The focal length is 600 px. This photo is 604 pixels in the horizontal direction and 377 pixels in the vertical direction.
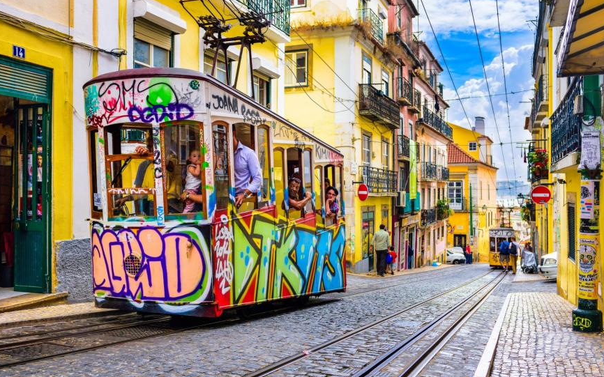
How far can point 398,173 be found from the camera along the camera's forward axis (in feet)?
111

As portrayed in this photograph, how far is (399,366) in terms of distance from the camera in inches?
257

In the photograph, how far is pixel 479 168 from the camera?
58189 millimetres

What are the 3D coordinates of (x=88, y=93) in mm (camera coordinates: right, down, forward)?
(-2845, -1271, 7959)

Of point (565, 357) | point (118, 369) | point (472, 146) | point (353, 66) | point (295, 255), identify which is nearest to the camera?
point (118, 369)

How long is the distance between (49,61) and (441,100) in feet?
137

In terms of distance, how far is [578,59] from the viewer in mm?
7904

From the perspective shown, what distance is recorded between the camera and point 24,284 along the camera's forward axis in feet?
32.8

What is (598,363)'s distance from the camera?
23.1 ft

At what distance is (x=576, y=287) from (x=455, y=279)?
39.2 ft

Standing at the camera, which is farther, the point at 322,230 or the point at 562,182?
the point at 562,182

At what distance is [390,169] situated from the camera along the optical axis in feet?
106

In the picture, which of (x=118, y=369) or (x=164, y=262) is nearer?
(x=118, y=369)

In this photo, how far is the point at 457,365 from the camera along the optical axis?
6.76 m

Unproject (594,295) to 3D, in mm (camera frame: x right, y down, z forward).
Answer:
(4364, 1592, 8930)

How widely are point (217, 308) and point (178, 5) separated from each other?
847 centimetres

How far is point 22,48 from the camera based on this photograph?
9.47 m

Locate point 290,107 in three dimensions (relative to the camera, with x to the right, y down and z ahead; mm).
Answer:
(-516, -3632, 26899)

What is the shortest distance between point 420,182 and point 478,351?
1302 inches

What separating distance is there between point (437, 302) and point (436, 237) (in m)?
34.9

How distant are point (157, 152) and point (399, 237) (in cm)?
2839

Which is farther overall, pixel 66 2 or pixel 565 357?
pixel 66 2

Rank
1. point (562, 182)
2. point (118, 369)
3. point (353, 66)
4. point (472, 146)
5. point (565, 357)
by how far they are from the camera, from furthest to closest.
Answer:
point (472, 146)
point (353, 66)
point (562, 182)
point (565, 357)
point (118, 369)
